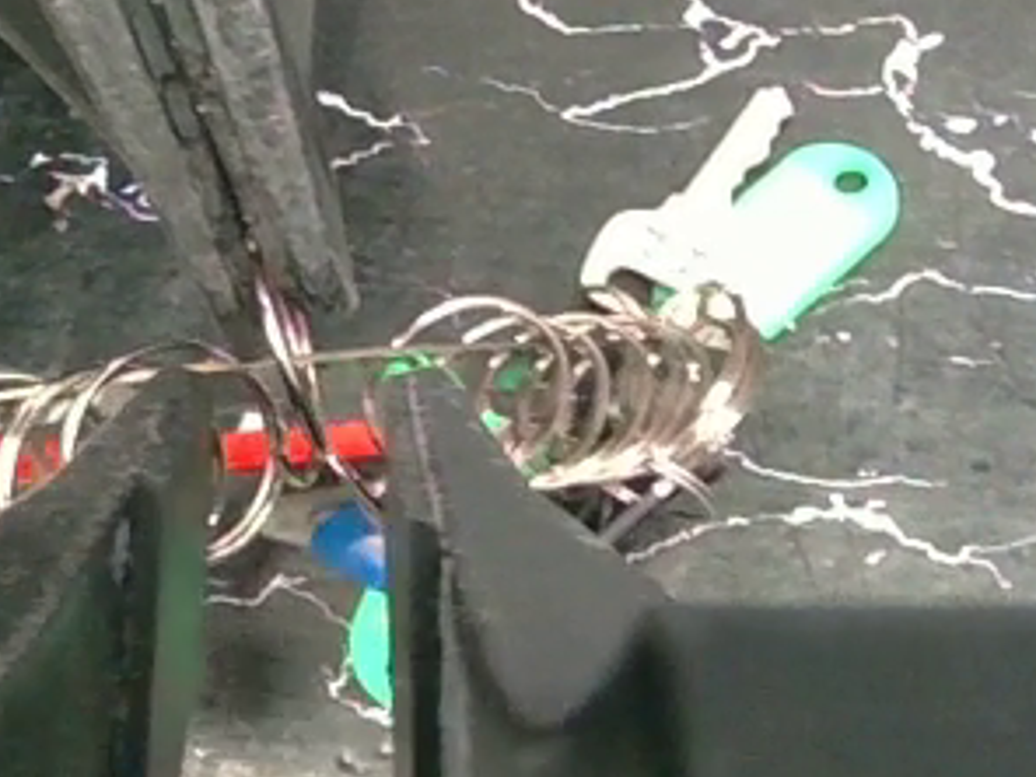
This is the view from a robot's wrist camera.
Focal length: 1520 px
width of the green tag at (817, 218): 22 mm
